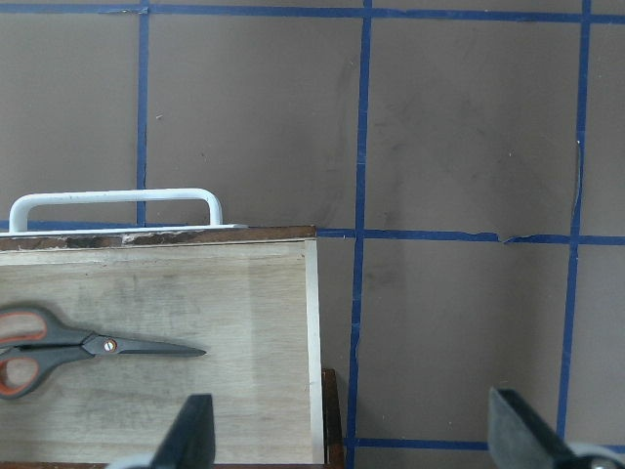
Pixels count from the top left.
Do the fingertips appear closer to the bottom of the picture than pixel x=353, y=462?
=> No.
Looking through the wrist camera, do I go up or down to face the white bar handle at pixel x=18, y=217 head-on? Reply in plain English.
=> In the picture, up.
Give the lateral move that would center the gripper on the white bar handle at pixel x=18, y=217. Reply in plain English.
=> Just about 0.248 metres to the left.
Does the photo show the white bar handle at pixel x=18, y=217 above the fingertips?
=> Yes.
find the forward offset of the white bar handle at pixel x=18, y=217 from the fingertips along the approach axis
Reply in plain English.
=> Roughly 0.200 metres ahead of the tips.
